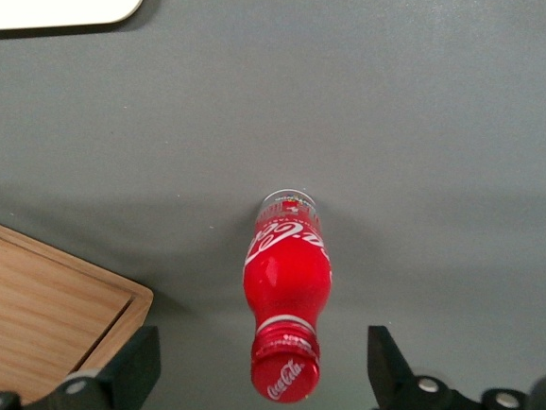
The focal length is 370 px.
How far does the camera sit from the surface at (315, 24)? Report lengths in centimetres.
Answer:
27.0cm
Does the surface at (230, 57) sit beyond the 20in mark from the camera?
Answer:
nope
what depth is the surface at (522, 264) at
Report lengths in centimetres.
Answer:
32.4cm
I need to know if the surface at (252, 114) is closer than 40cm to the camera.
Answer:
yep
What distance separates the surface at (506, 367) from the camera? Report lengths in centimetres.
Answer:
35.8cm
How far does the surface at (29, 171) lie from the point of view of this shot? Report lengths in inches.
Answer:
12.2in
